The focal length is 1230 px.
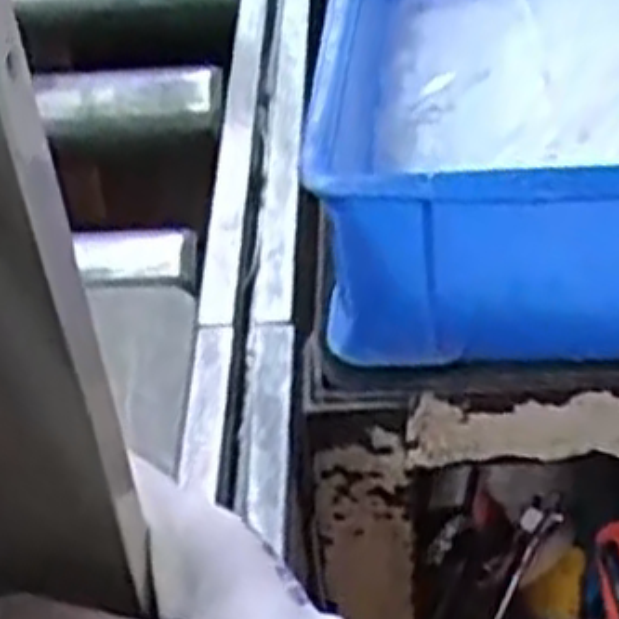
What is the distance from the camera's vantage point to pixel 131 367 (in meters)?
0.492

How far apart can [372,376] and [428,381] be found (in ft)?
0.067

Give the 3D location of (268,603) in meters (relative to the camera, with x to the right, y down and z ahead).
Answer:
(-0.011, 0.075, 0.310)

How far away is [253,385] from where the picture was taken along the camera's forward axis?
48.3cm

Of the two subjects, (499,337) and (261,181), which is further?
(261,181)

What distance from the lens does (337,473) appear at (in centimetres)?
46.2

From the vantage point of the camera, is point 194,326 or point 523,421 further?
point 194,326

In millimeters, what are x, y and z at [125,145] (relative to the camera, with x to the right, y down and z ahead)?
(-101, -88, 689)

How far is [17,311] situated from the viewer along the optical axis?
0.272 metres

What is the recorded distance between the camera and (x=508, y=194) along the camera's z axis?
386 mm

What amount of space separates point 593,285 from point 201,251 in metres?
0.213

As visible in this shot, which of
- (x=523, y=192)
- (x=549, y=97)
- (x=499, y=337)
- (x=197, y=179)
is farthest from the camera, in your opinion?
(x=197, y=179)

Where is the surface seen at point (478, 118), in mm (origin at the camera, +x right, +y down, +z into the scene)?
(67, -75, 501)

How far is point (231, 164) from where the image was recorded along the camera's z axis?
61.1 centimetres

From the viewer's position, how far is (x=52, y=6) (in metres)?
0.880

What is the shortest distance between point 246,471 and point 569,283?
0.438 ft

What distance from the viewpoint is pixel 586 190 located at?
0.383m

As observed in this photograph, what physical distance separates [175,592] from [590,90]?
28.9 cm

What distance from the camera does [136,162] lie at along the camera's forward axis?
69.1cm

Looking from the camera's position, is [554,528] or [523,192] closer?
[523,192]

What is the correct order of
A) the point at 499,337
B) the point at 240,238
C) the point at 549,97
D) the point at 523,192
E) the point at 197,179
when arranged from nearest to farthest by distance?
the point at 523,192, the point at 499,337, the point at 549,97, the point at 240,238, the point at 197,179

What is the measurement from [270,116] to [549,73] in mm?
184

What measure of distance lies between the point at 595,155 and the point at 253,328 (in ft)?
0.510
